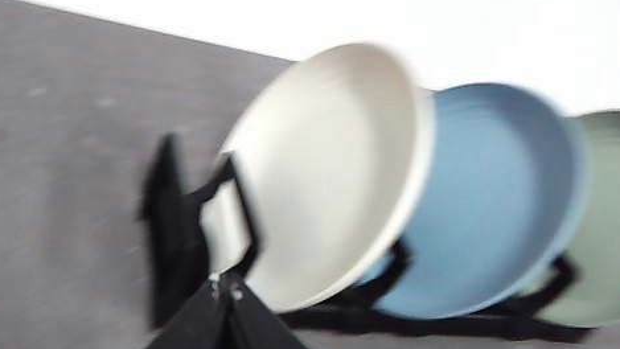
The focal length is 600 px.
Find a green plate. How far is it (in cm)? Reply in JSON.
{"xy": [604, 245], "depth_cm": 50.9}
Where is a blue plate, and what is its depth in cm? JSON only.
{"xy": [496, 213], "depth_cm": 44.8}
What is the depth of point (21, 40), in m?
0.651
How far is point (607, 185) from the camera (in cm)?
53.3
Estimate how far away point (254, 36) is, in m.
0.833
